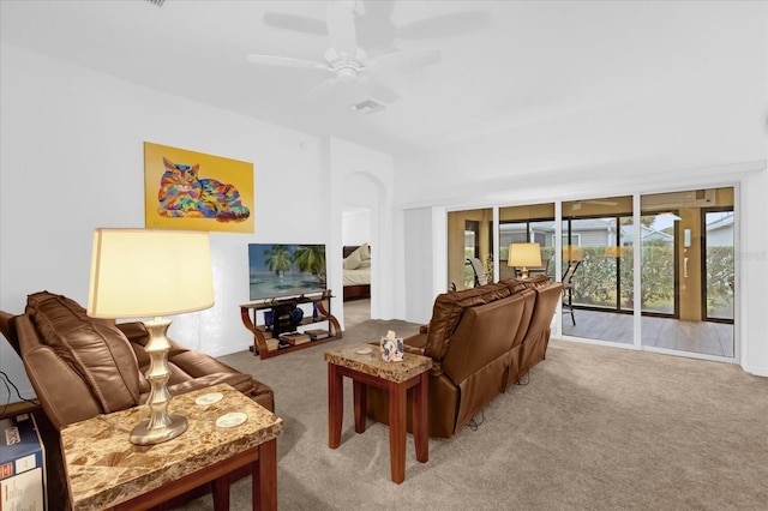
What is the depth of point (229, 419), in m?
1.233
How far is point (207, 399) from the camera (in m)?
1.438
